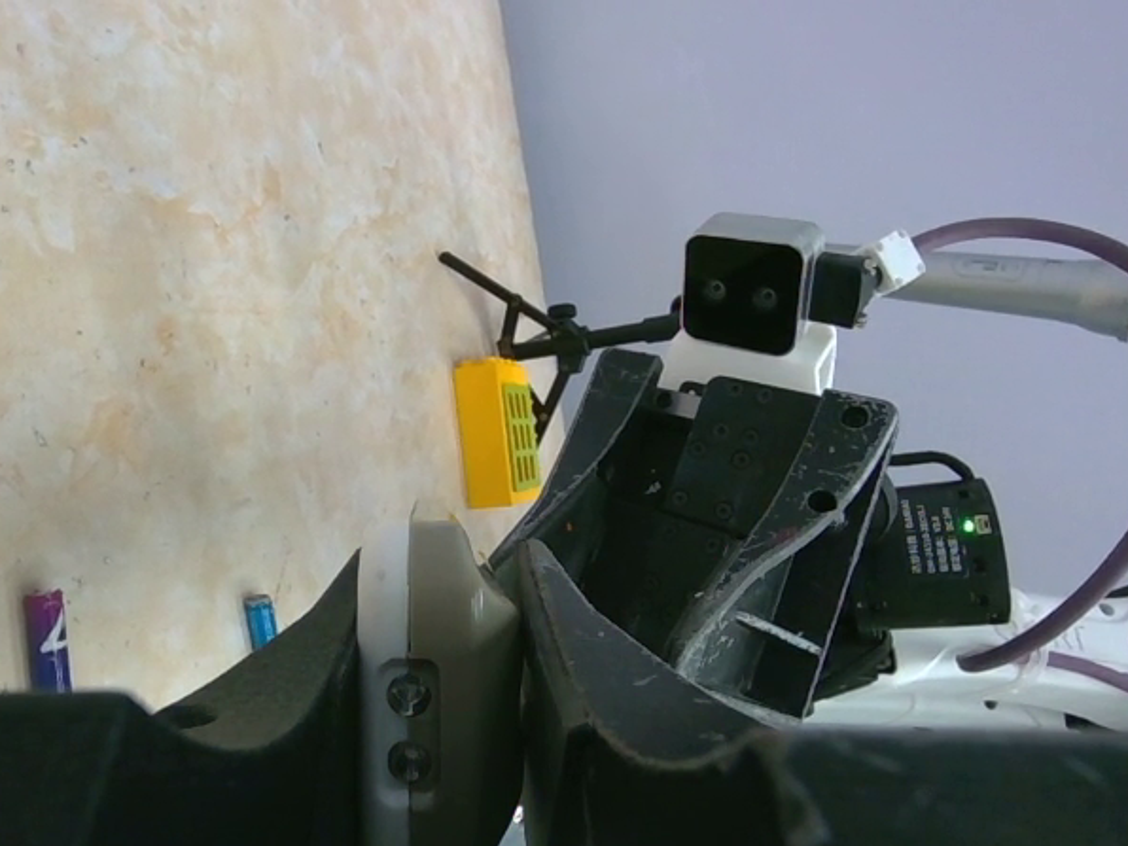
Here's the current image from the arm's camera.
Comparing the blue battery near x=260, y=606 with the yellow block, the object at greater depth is the yellow block.
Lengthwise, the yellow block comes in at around 10.0 centimeters.
